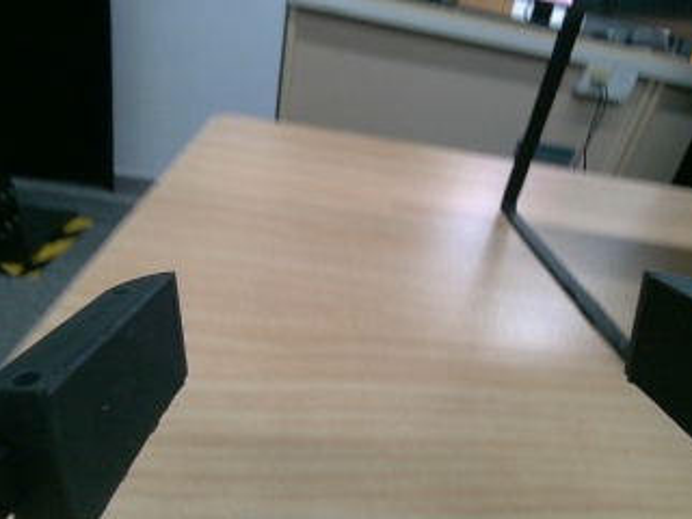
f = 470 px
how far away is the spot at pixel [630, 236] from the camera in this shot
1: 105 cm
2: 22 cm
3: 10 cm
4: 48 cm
4
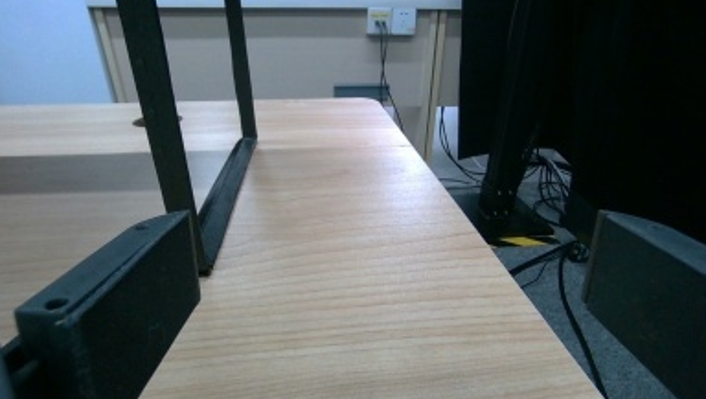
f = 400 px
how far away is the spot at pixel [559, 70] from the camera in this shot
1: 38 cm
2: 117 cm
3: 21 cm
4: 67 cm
2
